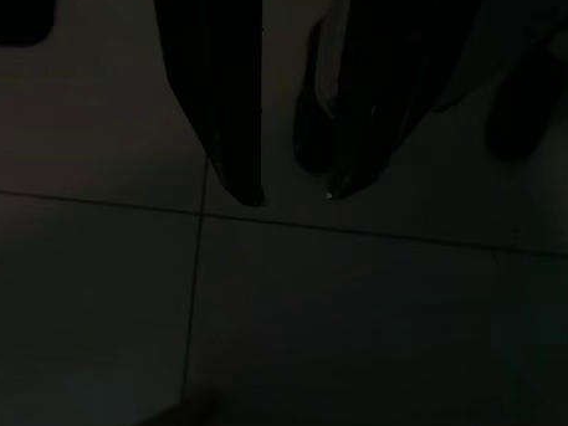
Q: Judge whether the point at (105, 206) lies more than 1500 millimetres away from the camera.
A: no
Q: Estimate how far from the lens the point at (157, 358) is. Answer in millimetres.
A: The depth is 659 millimetres.
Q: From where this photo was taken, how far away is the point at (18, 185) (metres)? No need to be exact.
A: The camera is 0.67 metres from the point at (18, 185).
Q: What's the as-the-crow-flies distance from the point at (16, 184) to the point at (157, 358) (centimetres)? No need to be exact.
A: They're about 31 centimetres apart.
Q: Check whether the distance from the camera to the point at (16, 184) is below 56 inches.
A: yes
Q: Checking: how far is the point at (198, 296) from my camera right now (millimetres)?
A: Its depth is about 661 millimetres.
